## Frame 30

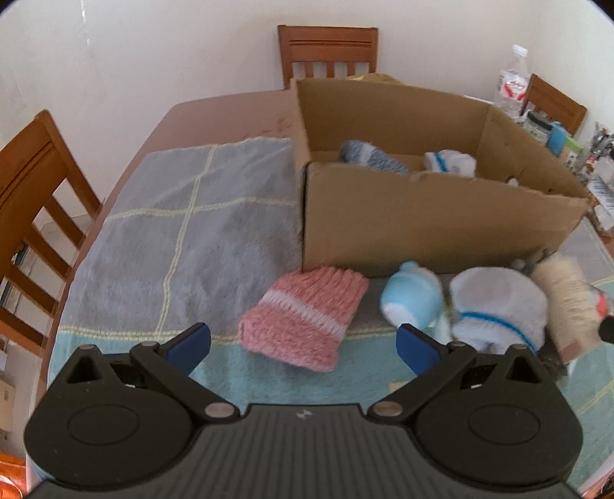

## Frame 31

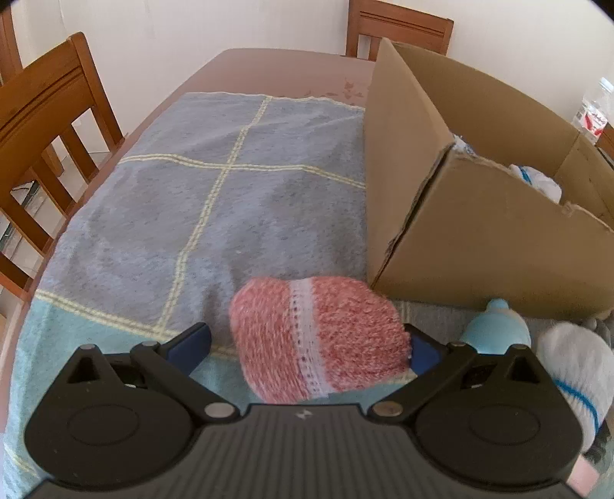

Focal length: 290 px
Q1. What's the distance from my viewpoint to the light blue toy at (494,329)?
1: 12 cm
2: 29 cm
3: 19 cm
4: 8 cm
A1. 1

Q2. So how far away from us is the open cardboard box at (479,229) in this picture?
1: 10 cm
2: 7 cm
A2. 1

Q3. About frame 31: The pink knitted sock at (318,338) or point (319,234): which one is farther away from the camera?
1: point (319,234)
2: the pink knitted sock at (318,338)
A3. 1

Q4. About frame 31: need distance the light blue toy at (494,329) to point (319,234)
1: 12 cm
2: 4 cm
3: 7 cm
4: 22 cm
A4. 1

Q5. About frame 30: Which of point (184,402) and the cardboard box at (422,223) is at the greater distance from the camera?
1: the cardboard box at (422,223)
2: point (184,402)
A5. 1

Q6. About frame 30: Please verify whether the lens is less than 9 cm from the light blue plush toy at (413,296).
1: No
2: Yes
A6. 1

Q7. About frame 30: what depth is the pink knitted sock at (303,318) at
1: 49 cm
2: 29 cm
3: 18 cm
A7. 3

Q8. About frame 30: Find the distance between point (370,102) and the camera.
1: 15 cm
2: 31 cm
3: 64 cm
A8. 2

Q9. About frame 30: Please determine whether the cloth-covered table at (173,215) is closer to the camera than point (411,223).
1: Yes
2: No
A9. 2

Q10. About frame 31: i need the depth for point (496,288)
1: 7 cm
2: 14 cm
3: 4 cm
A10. 2

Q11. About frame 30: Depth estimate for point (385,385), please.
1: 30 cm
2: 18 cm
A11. 2

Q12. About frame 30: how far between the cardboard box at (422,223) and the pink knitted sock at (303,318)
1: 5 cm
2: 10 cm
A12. 2

